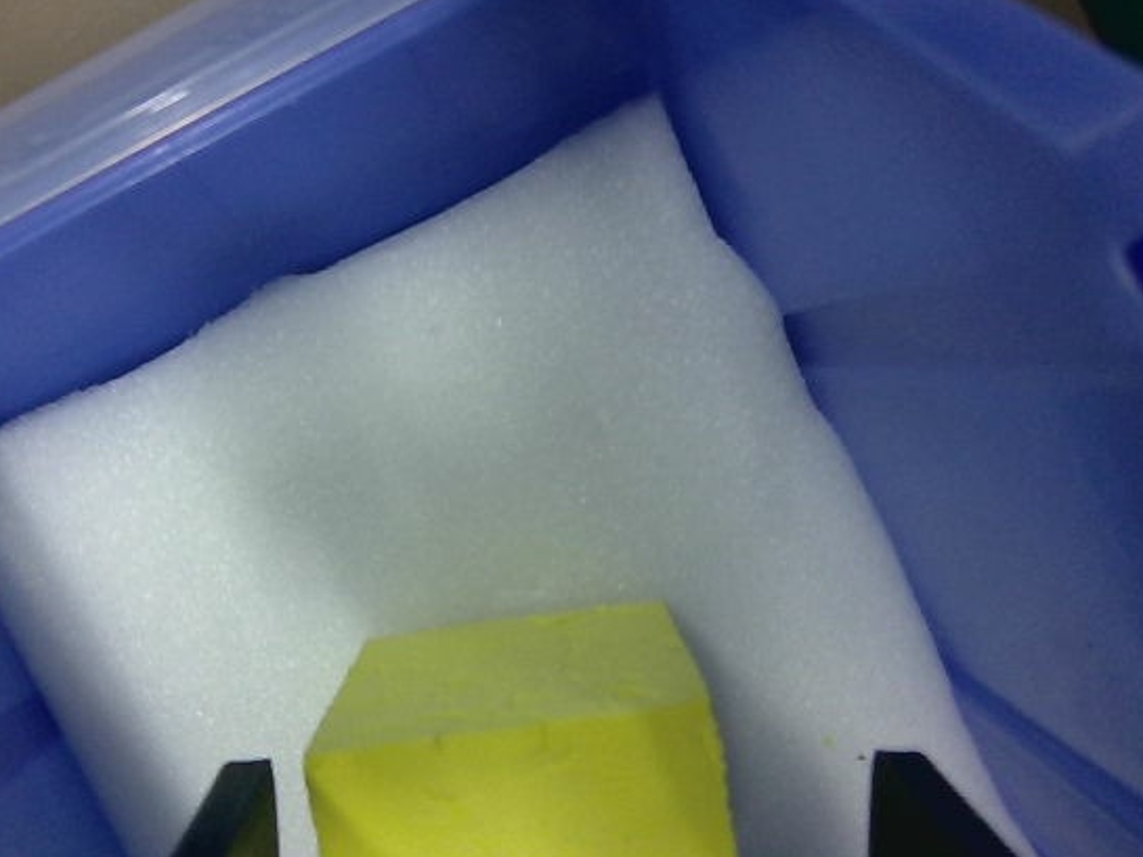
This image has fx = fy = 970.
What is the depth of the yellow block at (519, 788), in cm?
14.2
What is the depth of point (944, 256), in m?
0.117
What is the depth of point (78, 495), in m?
0.203
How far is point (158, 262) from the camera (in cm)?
18.0
